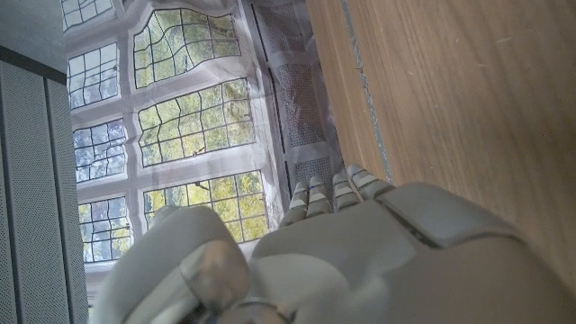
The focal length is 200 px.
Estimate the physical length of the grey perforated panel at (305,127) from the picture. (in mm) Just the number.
201
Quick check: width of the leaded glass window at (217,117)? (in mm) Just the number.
159
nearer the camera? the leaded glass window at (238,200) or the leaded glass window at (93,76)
leaded glass window at (238,200)
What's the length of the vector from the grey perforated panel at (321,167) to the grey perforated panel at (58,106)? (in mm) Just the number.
1598
